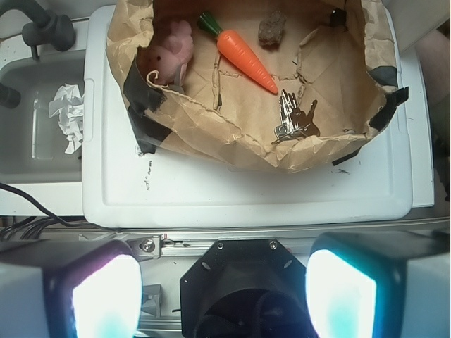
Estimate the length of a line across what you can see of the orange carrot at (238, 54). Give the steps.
Actual size: about 13.3 cm
Edges: (202, 13), (273, 93)
Size in pixels = sqrt((273 - 202)^2 + (93 - 13)^2) = 107 px
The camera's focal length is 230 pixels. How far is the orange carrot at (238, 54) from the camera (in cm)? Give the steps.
Depth = focal length * actual size / size in pixels = 230 * 13.3 / 107 = 28.6 cm
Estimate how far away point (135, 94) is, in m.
0.17
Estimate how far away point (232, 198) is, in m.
0.28
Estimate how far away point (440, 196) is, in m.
0.29
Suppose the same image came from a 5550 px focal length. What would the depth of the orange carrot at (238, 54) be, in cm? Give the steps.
Depth = focal length * actual size / size in pixels = 5550 * 13.3 / 107 = 689.9 cm
